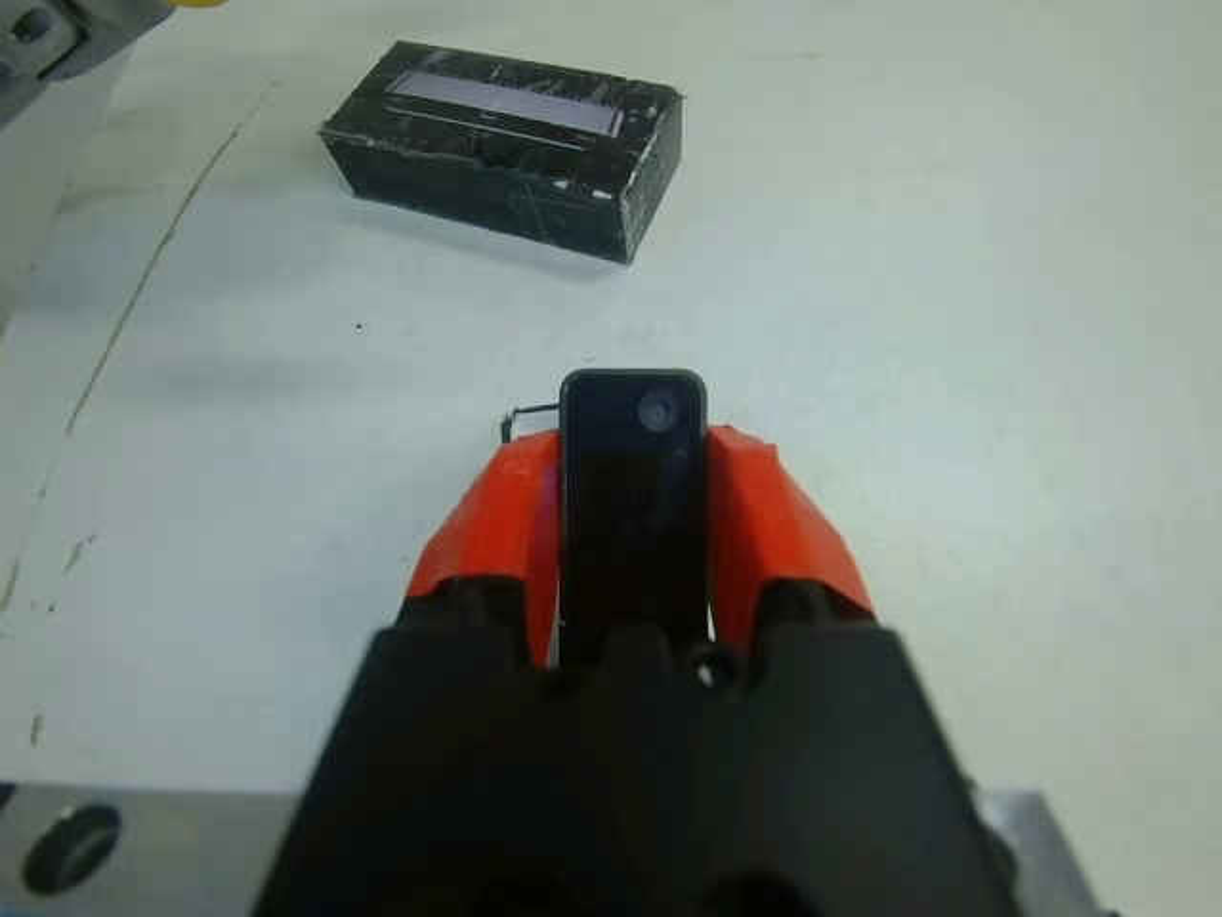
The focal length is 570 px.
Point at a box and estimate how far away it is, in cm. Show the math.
Position in the image: (531, 151)
Edges: (349, 100), (669, 180)
Apparent span = √((669 − 349)² + (180 − 100)²) = 330 px
True span ≈ 11.1 cm
Depth = focal length × true span / apparent span = 570 × 11.1 / 330 = 19.2 cm
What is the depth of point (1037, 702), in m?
0.133
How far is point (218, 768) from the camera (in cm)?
13.8
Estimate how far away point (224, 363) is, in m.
0.184
